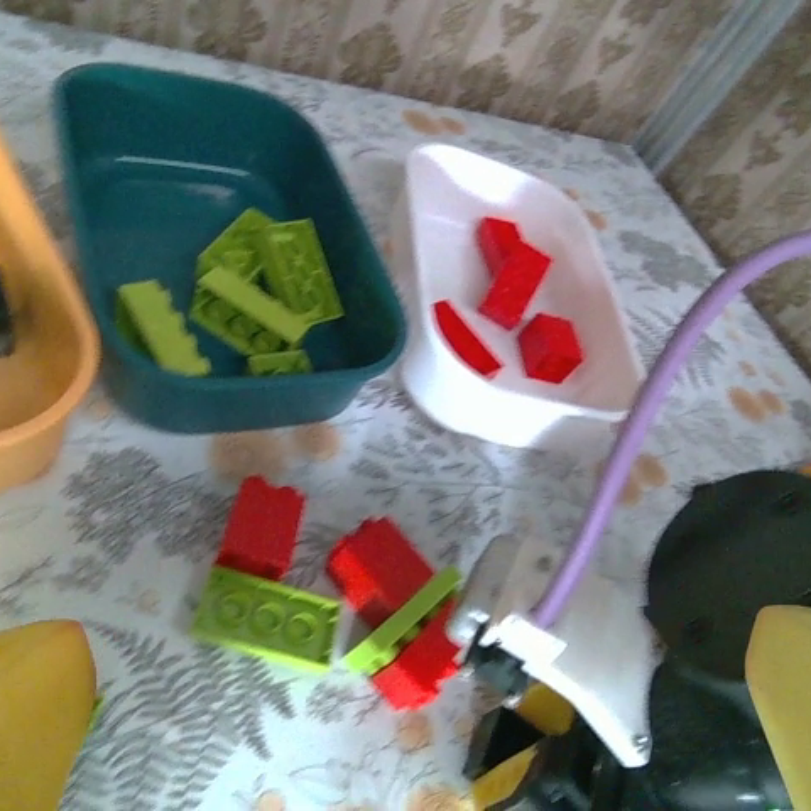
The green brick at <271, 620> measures 3.4 cm across.
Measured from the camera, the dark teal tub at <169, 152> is 44.5 cm away.
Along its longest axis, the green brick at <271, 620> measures 6.2 cm.
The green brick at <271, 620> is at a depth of 29.9 cm.
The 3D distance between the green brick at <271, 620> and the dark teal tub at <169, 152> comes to 32.3 cm.
